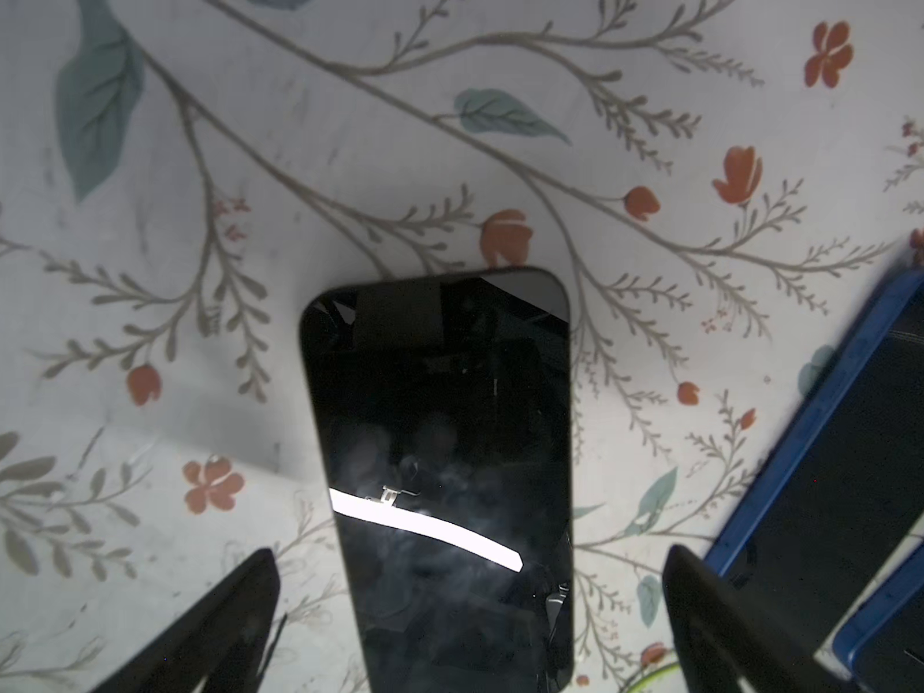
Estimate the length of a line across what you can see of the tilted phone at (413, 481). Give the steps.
True size: about 7.3 cm
Opposite edges: (327, 482), (570, 480)
Size in the image = sqrt((570 - 327)^2 + (482 - 480)^2) = 243 px
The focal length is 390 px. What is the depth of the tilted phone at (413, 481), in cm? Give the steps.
Depth = focal length * true size / size in the image = 390 * 7.3 / 243 = 11.7 cm
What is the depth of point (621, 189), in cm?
11.1
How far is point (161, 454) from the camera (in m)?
0.105
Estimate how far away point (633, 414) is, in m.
0.128
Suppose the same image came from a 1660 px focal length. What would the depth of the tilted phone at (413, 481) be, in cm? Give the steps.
Depth = focal length * true size / size in the image = 1660 * 7.3 / 243 = 49.9 cm
